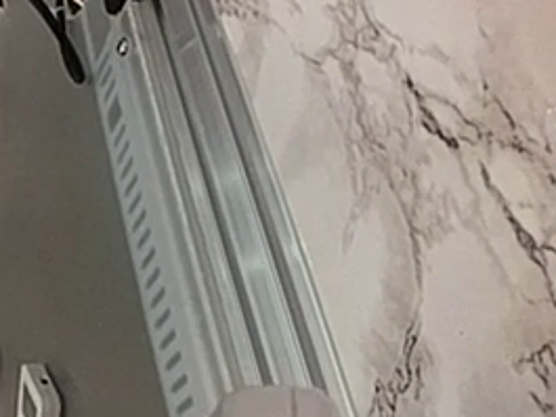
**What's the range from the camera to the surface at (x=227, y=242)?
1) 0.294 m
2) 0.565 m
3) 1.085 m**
1)

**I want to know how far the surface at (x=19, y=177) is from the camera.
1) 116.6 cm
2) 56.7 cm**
2)

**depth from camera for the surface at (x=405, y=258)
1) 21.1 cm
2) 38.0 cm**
1)

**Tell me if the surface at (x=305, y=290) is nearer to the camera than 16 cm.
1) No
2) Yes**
1)

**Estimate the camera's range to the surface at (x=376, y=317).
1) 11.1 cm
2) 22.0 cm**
2)

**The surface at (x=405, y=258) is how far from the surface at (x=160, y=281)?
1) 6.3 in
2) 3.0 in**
1)

